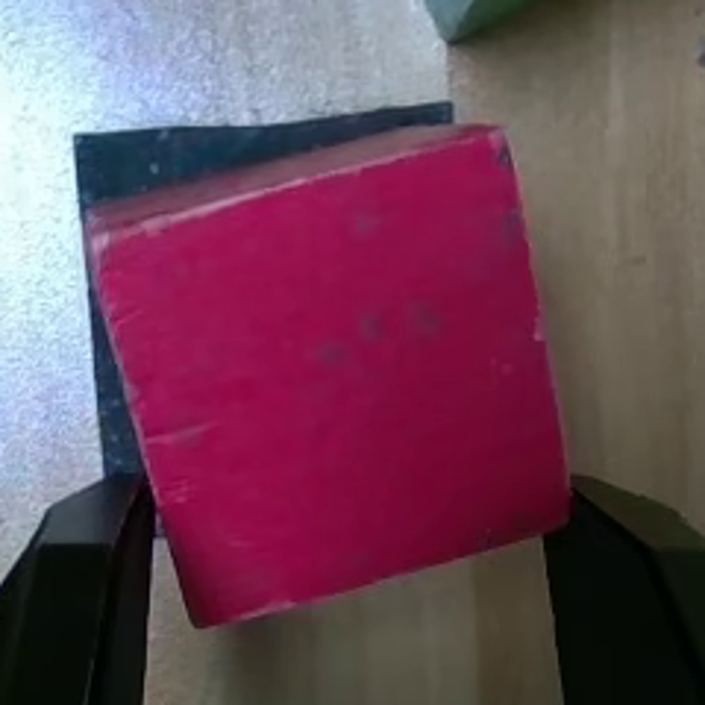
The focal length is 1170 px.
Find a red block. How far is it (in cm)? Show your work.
Position in the image: (327, 333)
Edge pixels: (135, 422), (539, 317)
Size in pixels = √((539 - 135)² + (422 - 317)²) = 417 px
True size ≈ 4.0 cm
Depth = focal length · true size / size in pixels = 1170 · 4.0 / 417 = 11.2 cm
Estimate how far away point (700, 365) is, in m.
0.15
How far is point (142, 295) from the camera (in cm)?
10.9
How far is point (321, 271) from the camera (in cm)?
10.9
